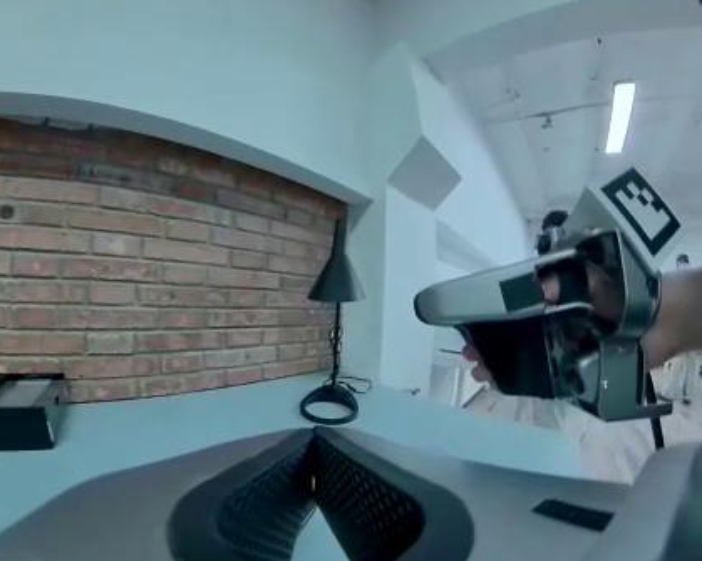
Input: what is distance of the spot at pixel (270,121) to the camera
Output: 60.7 cm
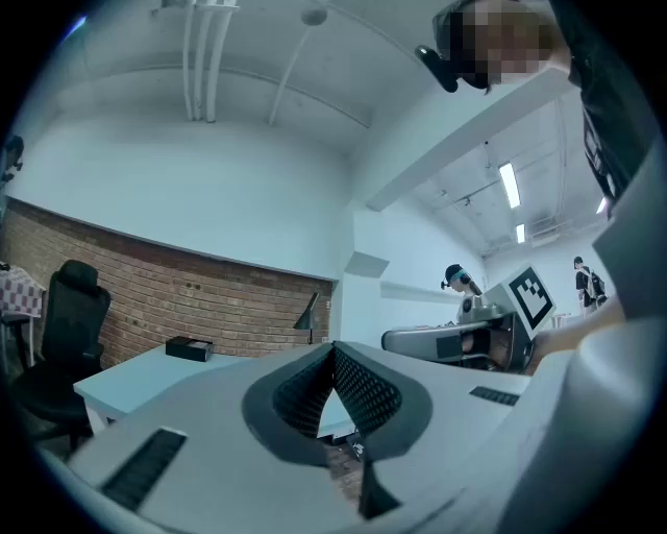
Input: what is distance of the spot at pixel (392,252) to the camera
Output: 169.7 cm
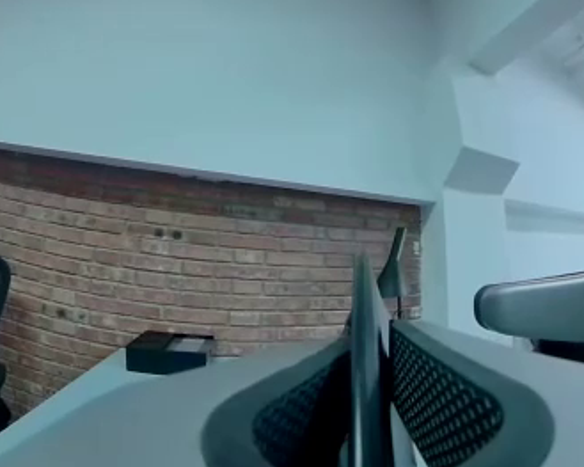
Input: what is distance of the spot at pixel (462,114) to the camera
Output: 87.2 cm
